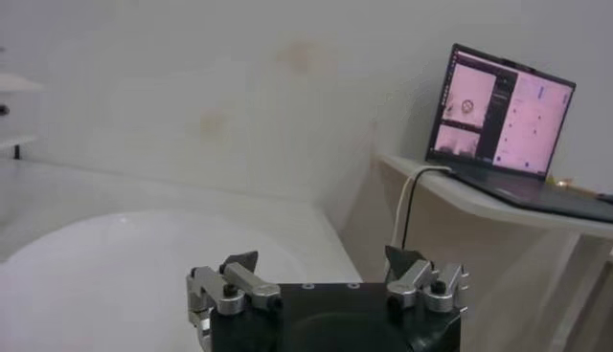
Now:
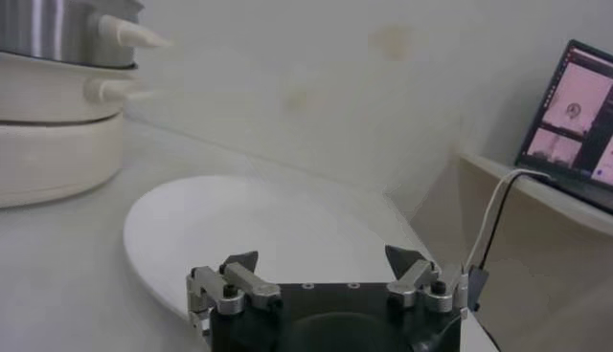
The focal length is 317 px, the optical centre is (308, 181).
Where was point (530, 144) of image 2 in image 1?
[435, 140]
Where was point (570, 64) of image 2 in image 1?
[457, 65]
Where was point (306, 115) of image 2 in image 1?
[222, 137]
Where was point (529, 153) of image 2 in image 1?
[436, 148]
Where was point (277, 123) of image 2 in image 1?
[194, 148]
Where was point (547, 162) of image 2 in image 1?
[452, 154]
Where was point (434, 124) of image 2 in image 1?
[350, 131]
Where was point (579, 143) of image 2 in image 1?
[478, 135]
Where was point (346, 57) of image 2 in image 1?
[254, 77]
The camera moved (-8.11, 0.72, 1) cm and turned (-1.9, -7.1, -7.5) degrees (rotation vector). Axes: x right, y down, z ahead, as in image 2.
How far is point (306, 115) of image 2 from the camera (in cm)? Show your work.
Match in image 1: (222, 137)
Lens distortion: small
With the camera's turn undone = (222, 137) rotated by (1.9, 7.1, 7.5) degrees = (270, 119)
Parallax in x = 270 - 306 = -36 px
Pixels from centre = 270 - 308 = -38 px
Depth = (focal length · move right - pixels from centre · move ahead) / parallax = (317 · (-8.11) - (-38) · 1) / (-36) = (-2570.87 - (-38)) / (-36) = -2532.87 / (-36) = 70.4 cm
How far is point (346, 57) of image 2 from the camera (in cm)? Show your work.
Match in image 1: (254, 77)
Lens distortion: small
With the camera's turn undone = (254, 77) rotated by (1.9, 7.1, 7.5) degrees = (308, 63)
Parallax in x = 308 - 346 = -38 px
Pixels from centre = 308 - 308 = 0 px
Depth = (focal length · move right - pixels from centre · move ahead) / parallax = (317 · (-8.11) - 0 · 1) / (-38) = (-2570.87 - 0) / (-38) = -2570.87 / (-38) = 67.7 cm
